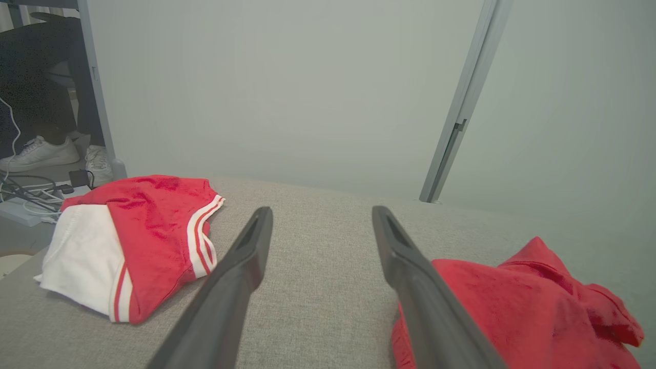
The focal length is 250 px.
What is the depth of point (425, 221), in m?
0.41
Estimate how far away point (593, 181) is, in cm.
75.7
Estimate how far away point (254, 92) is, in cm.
66.3
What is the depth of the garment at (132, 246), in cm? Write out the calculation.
Actual size ~ 15.1 cm
Opposite edges: (53, 238), (216, 256)
Size in the image = sqrt((216 - 53)**2 + (256 - 238)**2) = 164 px
Depth = focal length * actual size / size in the image = 250 * 15.1 / 164 = 23.0 cm
